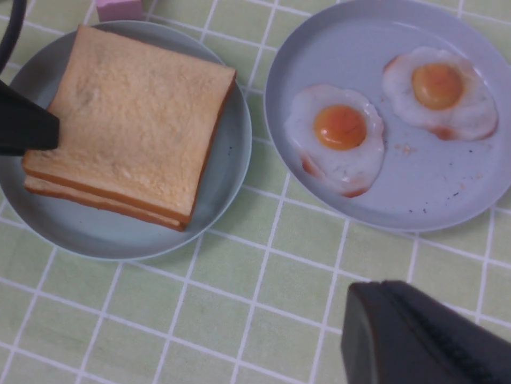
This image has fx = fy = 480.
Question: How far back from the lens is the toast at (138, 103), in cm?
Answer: 33.1 cm

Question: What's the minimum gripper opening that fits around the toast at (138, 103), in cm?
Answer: 11.1 cm

